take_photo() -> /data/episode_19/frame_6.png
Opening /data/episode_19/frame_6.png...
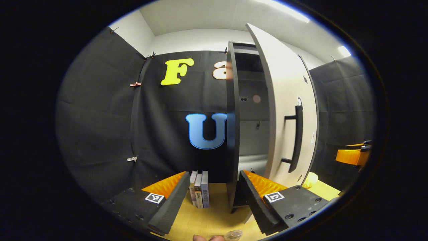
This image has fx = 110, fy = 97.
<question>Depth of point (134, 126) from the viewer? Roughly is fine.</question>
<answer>716 mm.</answer>
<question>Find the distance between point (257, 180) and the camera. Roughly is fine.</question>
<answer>106 mm.</answer>
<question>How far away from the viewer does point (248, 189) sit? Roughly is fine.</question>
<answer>93 mm.</answer>
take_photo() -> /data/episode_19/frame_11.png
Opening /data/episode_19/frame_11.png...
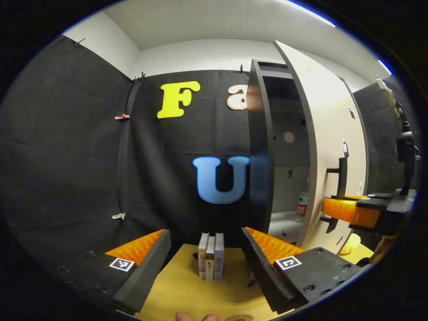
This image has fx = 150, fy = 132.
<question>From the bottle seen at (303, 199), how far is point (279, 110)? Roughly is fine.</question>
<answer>473 mm.</answer>
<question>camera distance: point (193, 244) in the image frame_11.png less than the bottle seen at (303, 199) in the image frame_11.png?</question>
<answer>No.</answer>
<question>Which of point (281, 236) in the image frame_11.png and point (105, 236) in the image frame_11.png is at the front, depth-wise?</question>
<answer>Point (281, 236) in the image frame_11.png.</answer>
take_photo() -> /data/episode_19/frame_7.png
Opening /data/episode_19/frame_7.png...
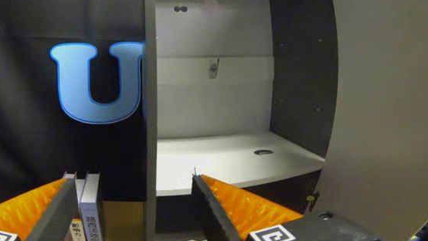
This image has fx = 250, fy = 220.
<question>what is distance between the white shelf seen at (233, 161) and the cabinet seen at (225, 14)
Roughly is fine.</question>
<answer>427 mm.</answer>
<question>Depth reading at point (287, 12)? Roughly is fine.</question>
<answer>577 mm.</answer>
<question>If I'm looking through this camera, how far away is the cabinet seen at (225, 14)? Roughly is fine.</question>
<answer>618 mm.</answer>
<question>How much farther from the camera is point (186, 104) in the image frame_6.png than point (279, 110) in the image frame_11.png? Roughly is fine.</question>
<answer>166 mm.</answer>
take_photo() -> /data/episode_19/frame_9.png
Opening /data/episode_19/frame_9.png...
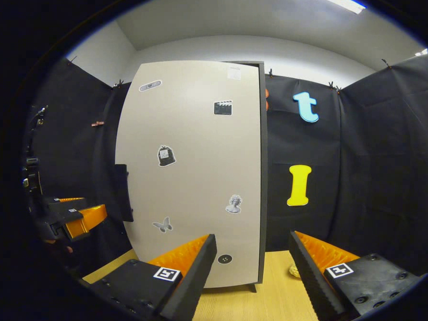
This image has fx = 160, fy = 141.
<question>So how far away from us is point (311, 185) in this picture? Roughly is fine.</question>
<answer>847 mm.</answer>
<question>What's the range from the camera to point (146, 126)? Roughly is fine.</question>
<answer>328 mm.</answer>
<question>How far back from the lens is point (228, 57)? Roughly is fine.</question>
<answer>1019 mm.</answer>
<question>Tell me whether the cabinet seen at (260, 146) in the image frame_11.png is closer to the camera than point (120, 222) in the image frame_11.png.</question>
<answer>Yes.</answer>
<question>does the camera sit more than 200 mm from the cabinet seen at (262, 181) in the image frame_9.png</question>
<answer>Yes.</answer>
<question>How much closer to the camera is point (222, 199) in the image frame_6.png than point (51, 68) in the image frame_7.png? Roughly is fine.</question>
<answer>100 mm.</answer>
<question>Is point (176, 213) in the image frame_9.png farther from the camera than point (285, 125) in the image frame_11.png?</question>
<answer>No.</answer>
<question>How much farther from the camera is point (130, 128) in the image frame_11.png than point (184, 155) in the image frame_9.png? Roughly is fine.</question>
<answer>468 mm.</answer>
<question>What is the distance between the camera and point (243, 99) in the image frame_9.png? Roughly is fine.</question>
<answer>350 mm.</answer>
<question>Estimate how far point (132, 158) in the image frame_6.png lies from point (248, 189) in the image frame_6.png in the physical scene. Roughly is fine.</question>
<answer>943 mm.</answer>
